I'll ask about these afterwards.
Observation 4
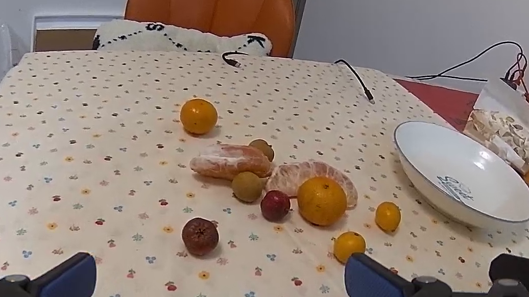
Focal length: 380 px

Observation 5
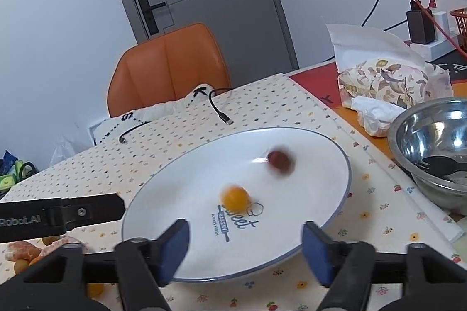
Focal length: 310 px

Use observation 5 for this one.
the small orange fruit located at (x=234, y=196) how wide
2.9 cm.
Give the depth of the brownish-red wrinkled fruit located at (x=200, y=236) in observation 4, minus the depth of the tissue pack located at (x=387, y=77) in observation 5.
-7.6 cm.
